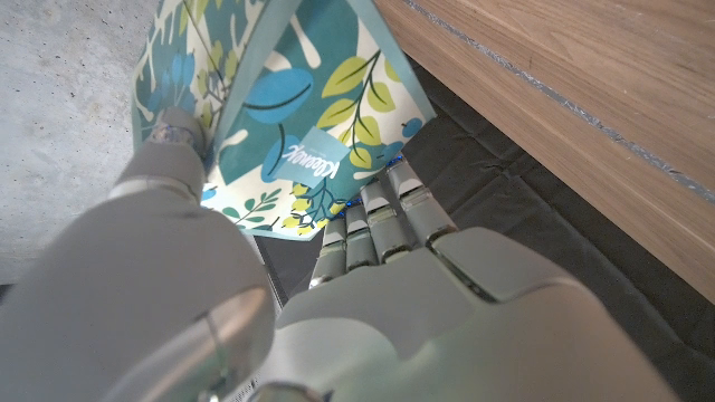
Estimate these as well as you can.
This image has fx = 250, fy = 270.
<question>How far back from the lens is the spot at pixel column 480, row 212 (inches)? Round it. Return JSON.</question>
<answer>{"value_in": 24}</answer>
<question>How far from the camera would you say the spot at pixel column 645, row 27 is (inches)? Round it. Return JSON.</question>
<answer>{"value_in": 8}</answer>
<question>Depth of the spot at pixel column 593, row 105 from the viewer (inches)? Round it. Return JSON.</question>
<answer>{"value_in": 12}</answer>
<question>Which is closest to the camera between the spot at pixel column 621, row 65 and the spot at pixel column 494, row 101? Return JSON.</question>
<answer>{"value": "spot at pixel column 621, row 65"}</answer>
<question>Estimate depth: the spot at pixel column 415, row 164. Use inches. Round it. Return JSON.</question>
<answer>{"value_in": 28}</answer>
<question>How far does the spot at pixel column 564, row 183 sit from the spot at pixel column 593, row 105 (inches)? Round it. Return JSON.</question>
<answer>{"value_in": 12}</answer>
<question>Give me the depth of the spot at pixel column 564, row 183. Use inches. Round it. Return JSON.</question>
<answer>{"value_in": 21}</answer>
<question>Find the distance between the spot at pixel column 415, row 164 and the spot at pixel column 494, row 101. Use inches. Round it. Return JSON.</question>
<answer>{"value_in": 10}</answer>
